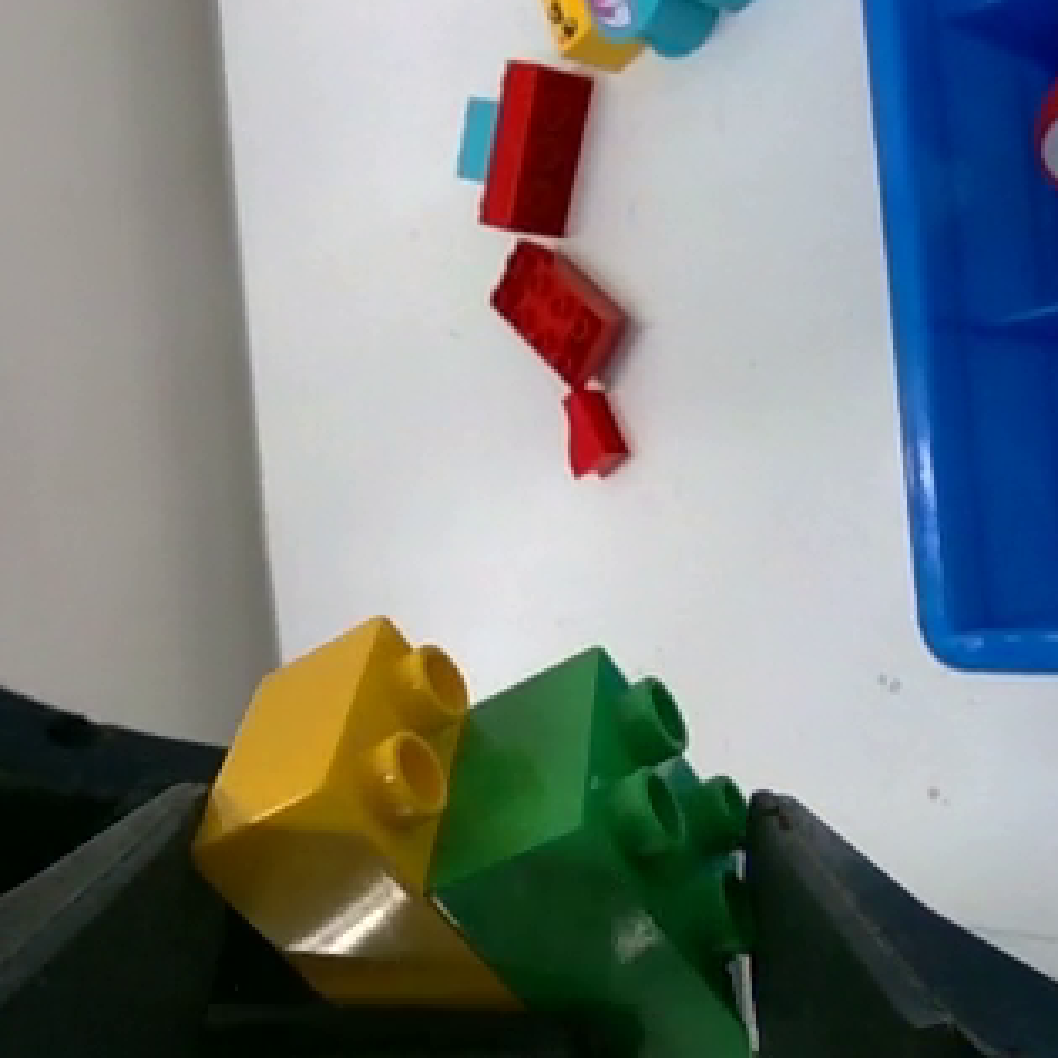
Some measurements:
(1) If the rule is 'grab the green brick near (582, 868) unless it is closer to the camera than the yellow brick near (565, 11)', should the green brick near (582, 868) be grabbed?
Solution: no
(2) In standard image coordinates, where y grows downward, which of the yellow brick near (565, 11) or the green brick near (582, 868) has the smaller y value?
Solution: the yellow brick
